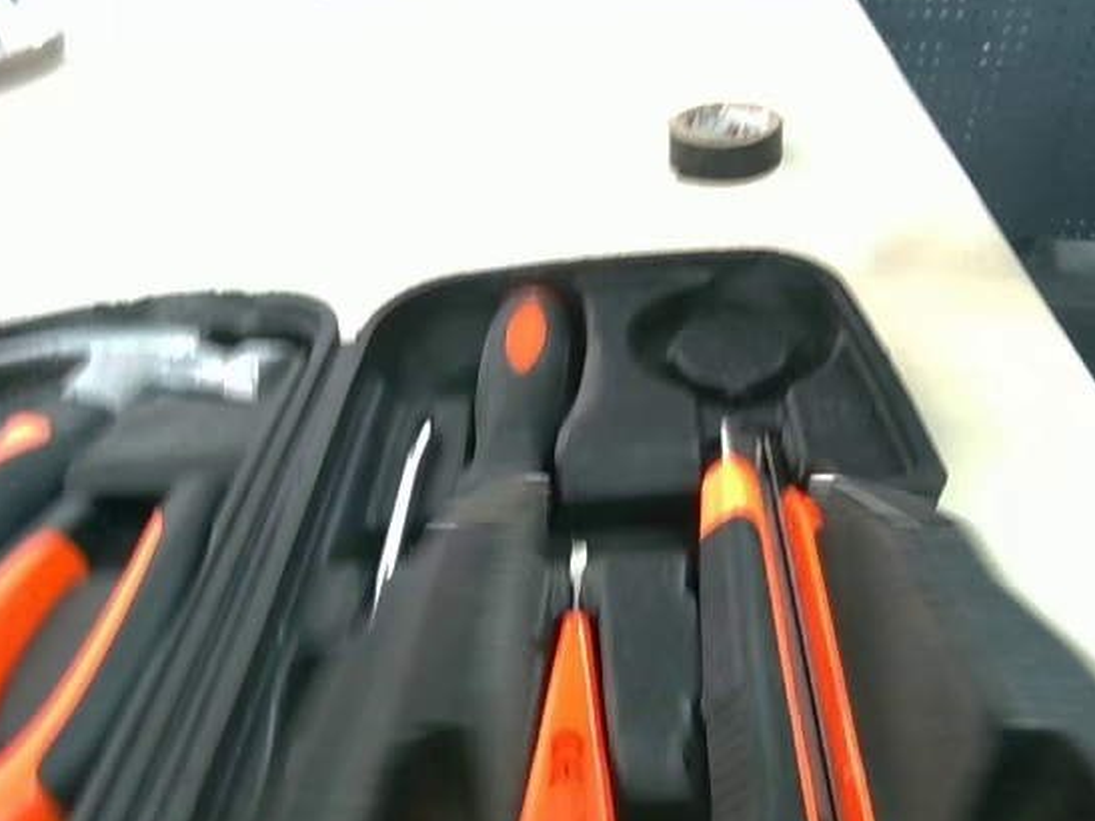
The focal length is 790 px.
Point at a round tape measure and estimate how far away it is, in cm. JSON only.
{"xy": [727, 139], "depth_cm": 33.1}
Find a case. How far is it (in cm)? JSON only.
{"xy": [341, 799], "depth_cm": 6.7}
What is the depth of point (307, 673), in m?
0.152
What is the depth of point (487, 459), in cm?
18.7
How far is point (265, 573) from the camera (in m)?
0.161
